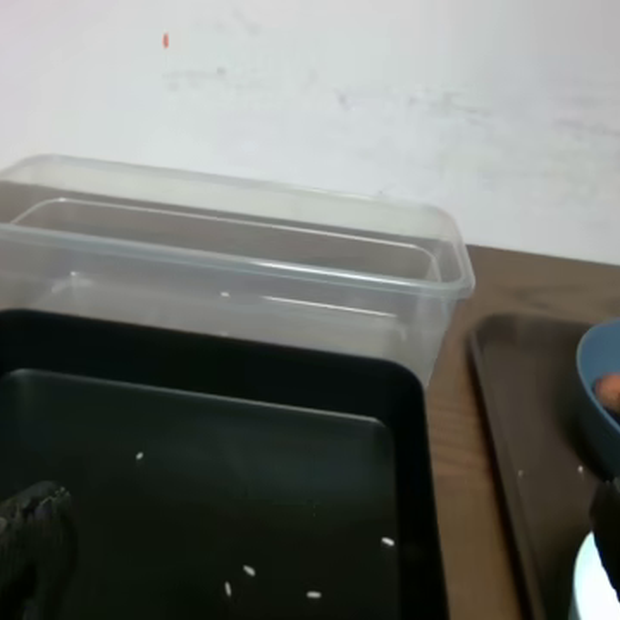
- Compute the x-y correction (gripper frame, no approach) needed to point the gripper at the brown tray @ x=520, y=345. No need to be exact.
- right: 0.15 metres, down: 0.15 metres
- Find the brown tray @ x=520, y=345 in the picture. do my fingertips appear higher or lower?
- lower
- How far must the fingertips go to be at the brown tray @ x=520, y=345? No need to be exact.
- 0.40 metres
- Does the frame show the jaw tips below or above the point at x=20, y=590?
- above
